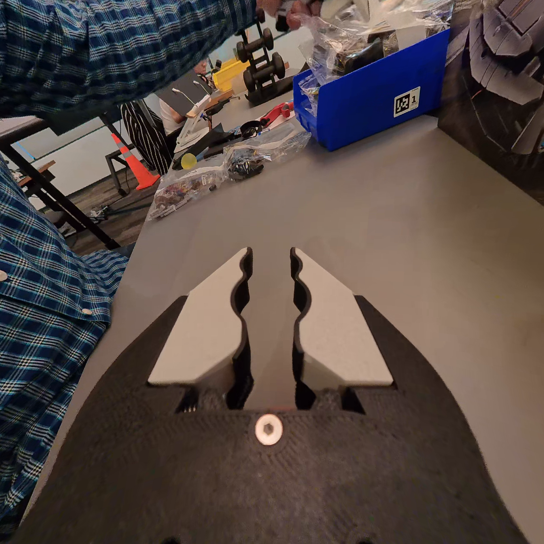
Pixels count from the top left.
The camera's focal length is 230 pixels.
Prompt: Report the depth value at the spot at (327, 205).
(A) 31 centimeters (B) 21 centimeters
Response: A

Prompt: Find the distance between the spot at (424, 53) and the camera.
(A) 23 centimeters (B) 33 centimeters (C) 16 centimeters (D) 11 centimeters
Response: B

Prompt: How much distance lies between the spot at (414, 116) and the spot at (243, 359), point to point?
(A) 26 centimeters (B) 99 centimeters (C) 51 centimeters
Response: C

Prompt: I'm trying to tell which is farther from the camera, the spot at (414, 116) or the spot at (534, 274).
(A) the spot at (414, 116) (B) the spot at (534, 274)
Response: A

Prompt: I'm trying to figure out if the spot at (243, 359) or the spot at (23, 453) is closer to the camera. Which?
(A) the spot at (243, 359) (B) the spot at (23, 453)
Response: A

